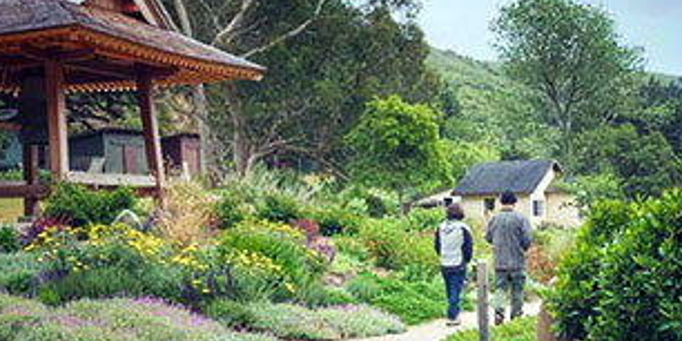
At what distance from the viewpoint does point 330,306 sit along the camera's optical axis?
1190 cm

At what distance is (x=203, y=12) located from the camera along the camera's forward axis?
107ft

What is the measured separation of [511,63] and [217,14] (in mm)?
21386

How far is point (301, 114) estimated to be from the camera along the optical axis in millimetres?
35542

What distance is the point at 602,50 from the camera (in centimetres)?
4360

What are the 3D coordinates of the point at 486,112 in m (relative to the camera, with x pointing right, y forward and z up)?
(12.08, 57.72, 4.77)

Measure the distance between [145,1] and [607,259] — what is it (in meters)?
15.9

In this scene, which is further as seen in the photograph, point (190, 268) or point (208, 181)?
point (208, 181)

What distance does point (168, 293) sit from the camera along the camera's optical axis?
34.9 feet

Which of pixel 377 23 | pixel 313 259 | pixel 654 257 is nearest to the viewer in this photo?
pixel 654 257

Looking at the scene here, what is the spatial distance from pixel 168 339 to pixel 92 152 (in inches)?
928

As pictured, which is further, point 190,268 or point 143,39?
point 143,39

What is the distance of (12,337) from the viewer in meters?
8.80

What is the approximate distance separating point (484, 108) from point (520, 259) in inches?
2048

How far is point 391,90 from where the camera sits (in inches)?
1423

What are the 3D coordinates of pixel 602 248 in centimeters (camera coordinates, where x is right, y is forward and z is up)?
(132, 342, -39)

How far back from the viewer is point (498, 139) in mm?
61663

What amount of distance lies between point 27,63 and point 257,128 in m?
20.7

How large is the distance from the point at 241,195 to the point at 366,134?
11.8m

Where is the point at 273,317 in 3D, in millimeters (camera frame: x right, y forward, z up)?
(-910, 10029, -2047)

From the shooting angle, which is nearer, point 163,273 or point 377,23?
point 163,273

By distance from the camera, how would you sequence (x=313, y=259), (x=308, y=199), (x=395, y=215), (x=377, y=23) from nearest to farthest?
1. (x=313, y=259)
2. (x=308, y=199)
3. (x=395, y=215)
4. (x=377, y=23)

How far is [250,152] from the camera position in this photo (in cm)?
3637
